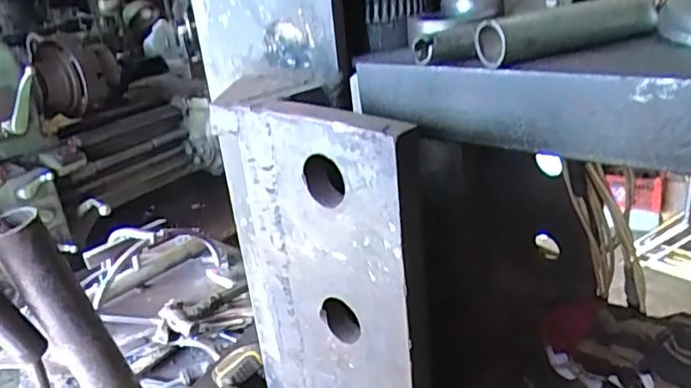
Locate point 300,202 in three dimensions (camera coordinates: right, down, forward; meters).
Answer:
(-0.027, 0.005, 0.363)

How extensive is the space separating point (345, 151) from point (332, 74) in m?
0.104

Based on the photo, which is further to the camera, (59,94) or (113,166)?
(113,166)

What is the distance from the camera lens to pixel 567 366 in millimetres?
497

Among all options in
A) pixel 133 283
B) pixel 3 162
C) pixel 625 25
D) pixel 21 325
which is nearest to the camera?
pixel 625 25

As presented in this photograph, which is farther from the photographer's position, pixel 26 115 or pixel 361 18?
pixel 26 115

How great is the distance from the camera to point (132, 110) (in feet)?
7.828

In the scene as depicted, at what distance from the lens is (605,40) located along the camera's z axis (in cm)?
36.5

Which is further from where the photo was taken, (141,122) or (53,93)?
(141,122)

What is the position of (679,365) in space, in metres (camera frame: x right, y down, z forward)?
(0.272, 0.139, 0.487)

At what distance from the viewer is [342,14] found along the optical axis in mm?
422

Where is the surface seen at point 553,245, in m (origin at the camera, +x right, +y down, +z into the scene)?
(0.214, 0.053, 0.617)

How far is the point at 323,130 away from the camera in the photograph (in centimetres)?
32.4

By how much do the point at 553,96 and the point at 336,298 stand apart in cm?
17.3

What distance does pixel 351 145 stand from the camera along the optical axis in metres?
0.314

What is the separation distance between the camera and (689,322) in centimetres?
53.1

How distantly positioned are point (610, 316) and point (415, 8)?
34.5cm

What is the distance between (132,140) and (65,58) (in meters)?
0.486

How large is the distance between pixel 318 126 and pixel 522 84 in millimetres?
115

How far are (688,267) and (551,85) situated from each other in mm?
2345

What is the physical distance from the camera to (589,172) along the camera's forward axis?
21.09 inches

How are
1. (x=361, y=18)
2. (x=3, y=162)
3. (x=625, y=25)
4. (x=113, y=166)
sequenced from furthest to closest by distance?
(x=113, y=166), (x=3, y=162), (x=361, y=18), (x=625, y=25)

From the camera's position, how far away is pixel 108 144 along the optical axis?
2229 mm
